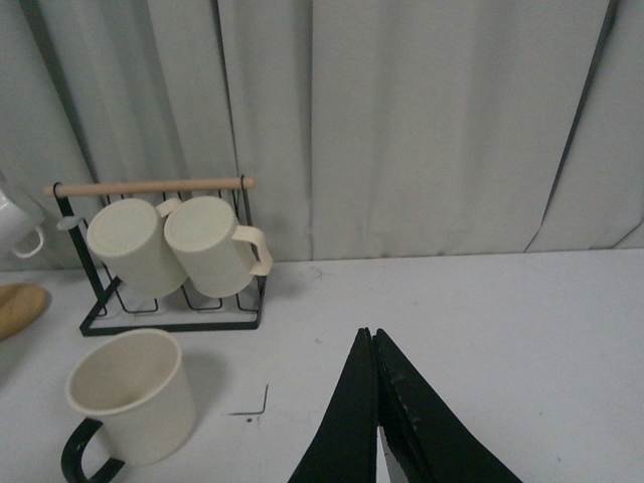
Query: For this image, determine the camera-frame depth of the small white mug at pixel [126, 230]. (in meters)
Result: 0.410 meters.
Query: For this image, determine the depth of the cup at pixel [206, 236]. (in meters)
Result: 0.406 meters.
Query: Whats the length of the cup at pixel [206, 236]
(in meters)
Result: 0.116 meters.
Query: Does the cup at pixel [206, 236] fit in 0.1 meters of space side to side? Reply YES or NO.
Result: YES.
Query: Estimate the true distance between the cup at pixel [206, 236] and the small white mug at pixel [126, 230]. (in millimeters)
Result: 85 millimeters.
